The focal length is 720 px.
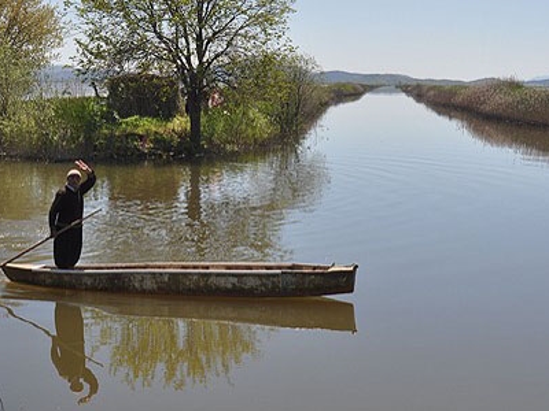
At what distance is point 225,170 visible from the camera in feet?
76.6

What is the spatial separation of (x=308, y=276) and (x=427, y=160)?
1758 cm

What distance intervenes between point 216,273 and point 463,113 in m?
54.3

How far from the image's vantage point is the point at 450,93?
237 ft

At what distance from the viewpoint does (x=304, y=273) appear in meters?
9.64

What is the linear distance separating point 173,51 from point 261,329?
1776 centimetres

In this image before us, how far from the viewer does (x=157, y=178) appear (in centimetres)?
2138

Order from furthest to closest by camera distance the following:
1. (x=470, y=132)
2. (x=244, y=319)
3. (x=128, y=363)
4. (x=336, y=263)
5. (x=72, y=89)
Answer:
1. (x=470, y=132)
2. (x=72, y=89)
3. (x=336, y=263)
4. (x=244, y=319)
5. (x=128, y=363)

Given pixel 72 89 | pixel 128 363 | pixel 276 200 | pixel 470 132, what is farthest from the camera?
pixel 470 132

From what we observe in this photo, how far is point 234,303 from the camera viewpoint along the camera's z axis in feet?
32.6

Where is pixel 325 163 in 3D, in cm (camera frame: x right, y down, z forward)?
(181, -148, 2531)

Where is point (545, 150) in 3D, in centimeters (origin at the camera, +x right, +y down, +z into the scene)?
(1185, -243, 3170)

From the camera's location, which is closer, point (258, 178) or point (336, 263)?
point (336, 263)

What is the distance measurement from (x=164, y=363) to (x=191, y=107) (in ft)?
61.2

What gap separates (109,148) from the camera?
24533mm

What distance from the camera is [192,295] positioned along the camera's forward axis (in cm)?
998

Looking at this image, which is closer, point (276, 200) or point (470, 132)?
point (276, 200)

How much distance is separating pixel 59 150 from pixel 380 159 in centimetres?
1136

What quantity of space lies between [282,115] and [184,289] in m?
24.5

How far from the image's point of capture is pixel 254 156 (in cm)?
2726

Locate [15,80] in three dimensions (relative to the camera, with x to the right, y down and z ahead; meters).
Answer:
(-9.36, -4.54, 25.65)

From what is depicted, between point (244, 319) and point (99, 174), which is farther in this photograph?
point (99, 174)

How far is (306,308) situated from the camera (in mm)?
9908
